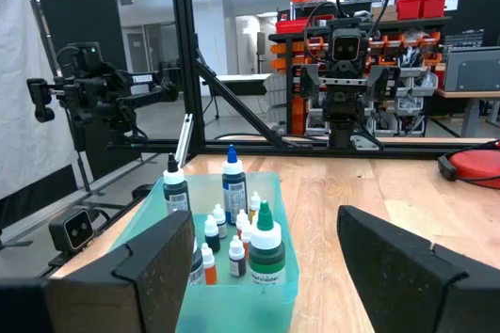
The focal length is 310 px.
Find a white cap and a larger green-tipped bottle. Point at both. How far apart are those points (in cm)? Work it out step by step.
White cap: pixel (237, 248), depth ≈ 35.4 cm
Larger green-tipped bottle: pixel (266, 251), depth ≈ 26.1 cm
Difference in the image plane ≈ 3.4 cm
Depth difference = 35.4 - 26.1 = 9.3 cm
Straight-line distance = sqrt(difference in the image plane^2 + depth difference^2) = sqrt(3.4^2 + 9.3^2) = 9.9 cm
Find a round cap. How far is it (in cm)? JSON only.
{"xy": [210, 223], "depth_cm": 39.2}
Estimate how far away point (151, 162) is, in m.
3.216
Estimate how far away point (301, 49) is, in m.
2.508
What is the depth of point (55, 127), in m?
2.385
